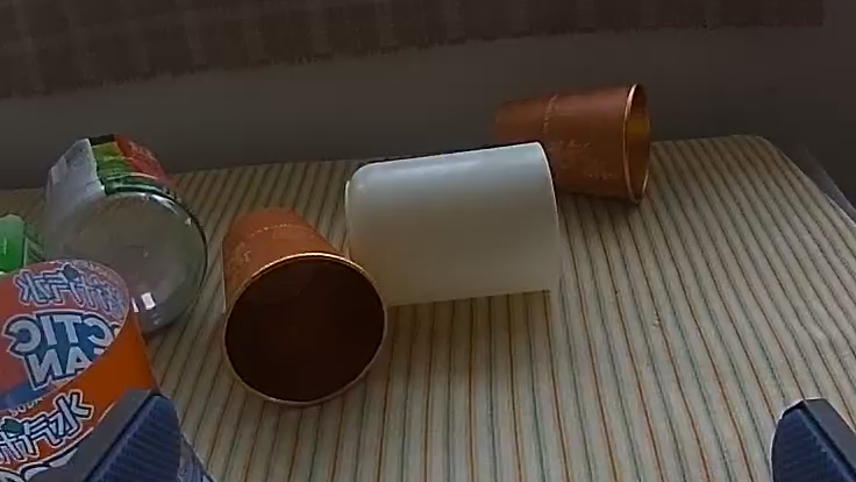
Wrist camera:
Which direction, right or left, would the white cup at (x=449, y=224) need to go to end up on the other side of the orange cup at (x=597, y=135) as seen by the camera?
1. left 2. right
2.

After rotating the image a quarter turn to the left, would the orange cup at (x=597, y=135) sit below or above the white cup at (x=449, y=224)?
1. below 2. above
2.

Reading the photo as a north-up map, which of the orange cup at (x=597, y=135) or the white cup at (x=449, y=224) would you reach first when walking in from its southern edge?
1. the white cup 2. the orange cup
1.

